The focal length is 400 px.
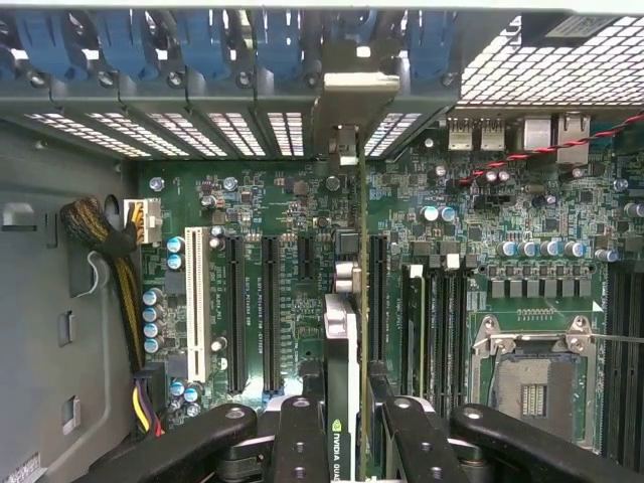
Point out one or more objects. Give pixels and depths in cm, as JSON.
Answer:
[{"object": "CPU socket", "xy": [528, 383], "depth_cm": 23.5}, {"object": "blue clips", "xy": [201, 45], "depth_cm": 10.3}, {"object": "motherboard", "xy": [503, 200], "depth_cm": 22.0}]

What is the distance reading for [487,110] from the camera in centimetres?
19.7

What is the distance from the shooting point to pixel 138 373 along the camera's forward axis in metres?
0.216

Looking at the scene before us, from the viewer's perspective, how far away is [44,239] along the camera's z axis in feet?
0.510

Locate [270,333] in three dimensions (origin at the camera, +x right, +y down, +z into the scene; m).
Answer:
(-0.029, 0.050, 0.229)

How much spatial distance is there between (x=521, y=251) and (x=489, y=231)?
2.1cm

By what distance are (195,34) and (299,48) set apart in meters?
0.027

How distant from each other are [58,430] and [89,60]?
146mm

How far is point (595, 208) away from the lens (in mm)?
232

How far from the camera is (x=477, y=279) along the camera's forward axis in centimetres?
23.2

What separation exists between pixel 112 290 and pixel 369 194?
0.149 metres

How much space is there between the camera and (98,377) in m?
0.193

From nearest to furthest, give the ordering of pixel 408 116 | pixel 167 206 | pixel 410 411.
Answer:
pixel 410 411
pixel 408 116
pixel 167 206

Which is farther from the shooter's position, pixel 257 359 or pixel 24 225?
pixel 257 359

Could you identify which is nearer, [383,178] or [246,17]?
[246,17]

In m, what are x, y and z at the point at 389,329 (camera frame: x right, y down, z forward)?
(0.040, 0.048, 0.231)

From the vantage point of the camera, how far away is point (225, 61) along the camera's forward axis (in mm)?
109

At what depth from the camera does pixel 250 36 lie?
0.110 metres
